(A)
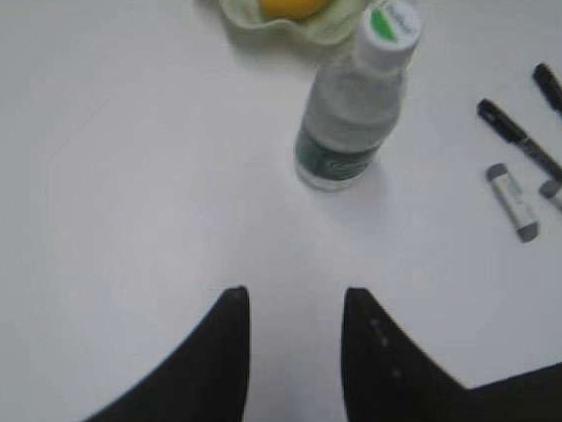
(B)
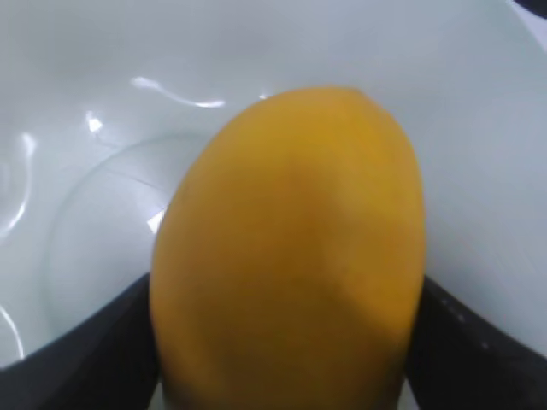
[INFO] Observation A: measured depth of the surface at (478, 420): 2.7 inches
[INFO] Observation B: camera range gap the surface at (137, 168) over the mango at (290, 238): 2.4 inches
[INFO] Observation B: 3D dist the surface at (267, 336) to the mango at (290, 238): 0.8 inches
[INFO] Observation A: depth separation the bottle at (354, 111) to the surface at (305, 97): 5.2 inches
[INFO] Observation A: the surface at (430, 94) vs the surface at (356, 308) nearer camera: the surface at (356, 308)
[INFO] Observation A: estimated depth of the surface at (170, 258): 14.2 inches
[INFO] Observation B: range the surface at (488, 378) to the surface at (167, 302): 2.5 inches
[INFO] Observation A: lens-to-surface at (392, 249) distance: 14.8 inches
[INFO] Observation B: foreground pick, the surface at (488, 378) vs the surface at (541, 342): the surface at (488, 378)
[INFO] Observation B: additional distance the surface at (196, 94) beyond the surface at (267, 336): 2.3 inches
